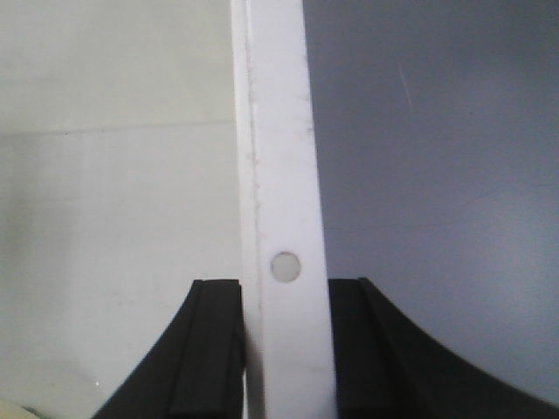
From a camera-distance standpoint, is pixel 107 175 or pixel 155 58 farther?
pixel 107 175

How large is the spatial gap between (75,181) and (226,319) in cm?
27.7

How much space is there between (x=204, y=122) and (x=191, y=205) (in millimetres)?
62

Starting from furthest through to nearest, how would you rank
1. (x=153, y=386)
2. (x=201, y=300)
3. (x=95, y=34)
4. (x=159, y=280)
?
(x=159, y=280)
(x=95, y=34)
(x=201, y=300)
(x=153, y=386)

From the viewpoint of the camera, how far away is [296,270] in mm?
87

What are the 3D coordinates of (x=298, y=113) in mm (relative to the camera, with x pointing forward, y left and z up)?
(98, -4, 18)

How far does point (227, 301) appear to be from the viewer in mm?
97

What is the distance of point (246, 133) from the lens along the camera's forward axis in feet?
0.321

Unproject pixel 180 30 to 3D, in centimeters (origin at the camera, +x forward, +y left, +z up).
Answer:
(24.2, 5.5, 9.2)

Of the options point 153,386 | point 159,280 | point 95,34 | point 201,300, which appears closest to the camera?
point 153,386

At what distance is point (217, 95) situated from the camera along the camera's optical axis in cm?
27.4

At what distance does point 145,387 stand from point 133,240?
257mm

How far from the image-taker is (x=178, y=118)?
31.0cm

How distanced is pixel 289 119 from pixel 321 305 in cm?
4.1

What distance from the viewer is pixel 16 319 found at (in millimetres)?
304

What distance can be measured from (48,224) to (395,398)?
1.029 ft

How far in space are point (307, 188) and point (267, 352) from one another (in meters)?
0.034

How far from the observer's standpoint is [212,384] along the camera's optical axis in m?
0.073

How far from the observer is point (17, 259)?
1.042ft

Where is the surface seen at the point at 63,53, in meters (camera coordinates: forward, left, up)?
(0.258, 0.127, 0.084)

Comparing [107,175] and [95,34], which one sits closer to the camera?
[95,34]

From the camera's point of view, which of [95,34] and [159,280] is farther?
[159,280]

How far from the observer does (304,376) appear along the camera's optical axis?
0.267 feet
